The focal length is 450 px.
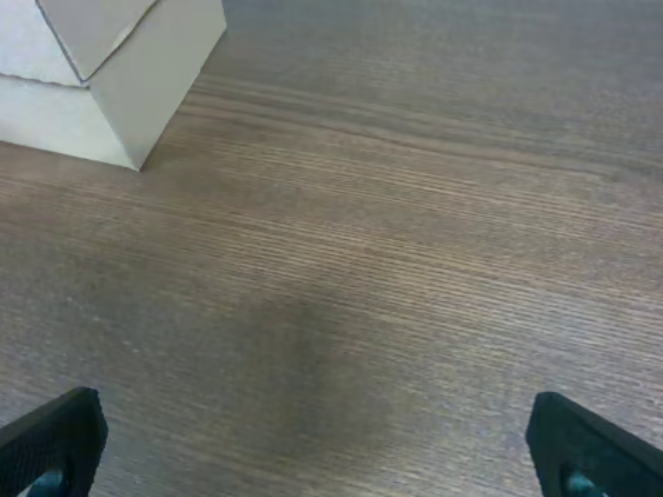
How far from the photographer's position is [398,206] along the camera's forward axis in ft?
0.77

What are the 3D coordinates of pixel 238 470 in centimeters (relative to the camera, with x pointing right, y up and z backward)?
(-3.6, -8.6, -17.3)

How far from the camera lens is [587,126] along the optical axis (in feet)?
0.85

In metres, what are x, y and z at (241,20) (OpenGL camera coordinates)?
(-0.064, 0.162, -0.314)

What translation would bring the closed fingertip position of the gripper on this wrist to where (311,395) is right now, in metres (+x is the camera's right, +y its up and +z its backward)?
(-0.005, -0.027, -0.093)

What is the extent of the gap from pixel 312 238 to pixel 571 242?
0.13 meters

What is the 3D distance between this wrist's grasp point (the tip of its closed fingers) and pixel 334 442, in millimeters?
94

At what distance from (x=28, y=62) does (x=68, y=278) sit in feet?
0.32

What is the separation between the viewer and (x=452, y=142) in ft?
0.83

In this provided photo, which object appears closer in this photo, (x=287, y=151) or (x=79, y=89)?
(x=79, y=89)

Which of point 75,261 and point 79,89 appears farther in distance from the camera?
point 75,261

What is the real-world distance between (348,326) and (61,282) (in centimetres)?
14.1

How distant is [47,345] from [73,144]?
11.2 centimetres

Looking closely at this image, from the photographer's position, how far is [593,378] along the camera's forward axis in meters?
0.19

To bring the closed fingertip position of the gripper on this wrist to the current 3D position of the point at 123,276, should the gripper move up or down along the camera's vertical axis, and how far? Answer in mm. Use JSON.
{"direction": "up", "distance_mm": 21}

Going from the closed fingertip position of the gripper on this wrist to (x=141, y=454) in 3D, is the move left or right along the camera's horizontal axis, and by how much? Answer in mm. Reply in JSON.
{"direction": "left", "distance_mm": 73}

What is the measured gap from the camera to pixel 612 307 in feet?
0.68

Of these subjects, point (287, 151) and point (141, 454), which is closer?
point (141, 454)

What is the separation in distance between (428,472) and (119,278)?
16.3cm

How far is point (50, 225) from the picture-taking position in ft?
0.75

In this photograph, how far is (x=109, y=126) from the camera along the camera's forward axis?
0.717 ft

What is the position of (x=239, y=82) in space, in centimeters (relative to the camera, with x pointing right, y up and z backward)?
(-5.9, 10.6, -28.2)

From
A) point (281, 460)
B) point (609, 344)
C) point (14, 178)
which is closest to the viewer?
point (281, 460)

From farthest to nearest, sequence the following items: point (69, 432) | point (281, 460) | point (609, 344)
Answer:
1. point (609, 344)
2. point (281, 460)
3. point (69, 432)

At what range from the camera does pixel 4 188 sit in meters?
0.24

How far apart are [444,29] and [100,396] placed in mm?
299

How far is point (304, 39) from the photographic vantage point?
301 mm
